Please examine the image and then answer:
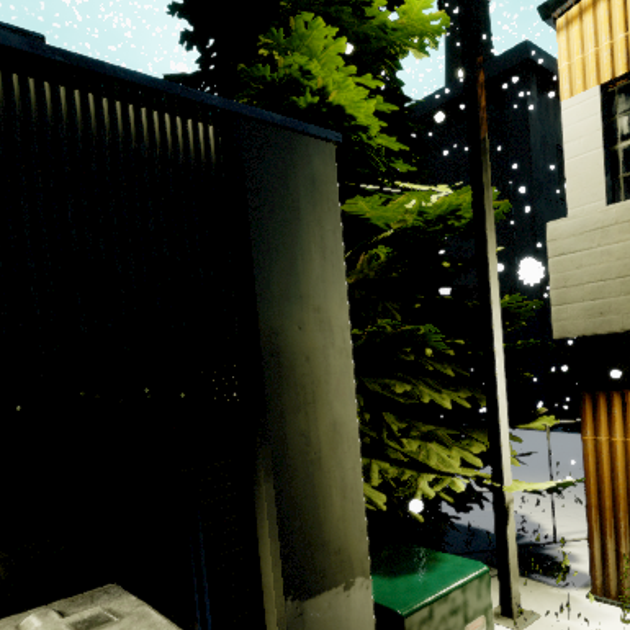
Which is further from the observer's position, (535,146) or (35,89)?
(535,146)

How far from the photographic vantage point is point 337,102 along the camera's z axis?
6.53m

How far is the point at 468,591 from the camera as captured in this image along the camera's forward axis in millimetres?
4728

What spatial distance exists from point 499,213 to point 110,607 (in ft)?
23.1

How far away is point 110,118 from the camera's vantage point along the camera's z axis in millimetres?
3630

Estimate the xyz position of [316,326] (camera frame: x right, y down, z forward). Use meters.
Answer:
(0.02, 0.12, 4.20)

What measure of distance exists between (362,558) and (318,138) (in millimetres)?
3470

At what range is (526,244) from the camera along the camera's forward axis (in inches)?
920

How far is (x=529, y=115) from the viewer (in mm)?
23712

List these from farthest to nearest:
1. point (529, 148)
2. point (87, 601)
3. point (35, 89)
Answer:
point (529, 148) > point (35, 89) > point (87, 601)

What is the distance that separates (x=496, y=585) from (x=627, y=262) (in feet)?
15.3

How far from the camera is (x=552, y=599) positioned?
6.42 metres

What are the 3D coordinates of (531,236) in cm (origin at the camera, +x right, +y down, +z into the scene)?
(939, -321, 2322)

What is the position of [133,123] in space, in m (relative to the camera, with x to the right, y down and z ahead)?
(-1.19, -1.22, 3.72)

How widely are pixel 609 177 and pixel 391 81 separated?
3881 millimetres

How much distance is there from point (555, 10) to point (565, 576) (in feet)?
24.0

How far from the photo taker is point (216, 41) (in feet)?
28.4

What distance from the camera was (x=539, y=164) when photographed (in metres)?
23.9

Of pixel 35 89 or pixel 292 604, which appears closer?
pixel 35 89

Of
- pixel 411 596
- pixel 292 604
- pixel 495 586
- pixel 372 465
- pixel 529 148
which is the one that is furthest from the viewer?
pixel 529 148

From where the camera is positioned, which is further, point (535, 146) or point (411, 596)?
point (535, 146)

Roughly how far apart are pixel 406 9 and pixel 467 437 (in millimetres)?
6010

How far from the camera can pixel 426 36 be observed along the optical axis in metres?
8.33
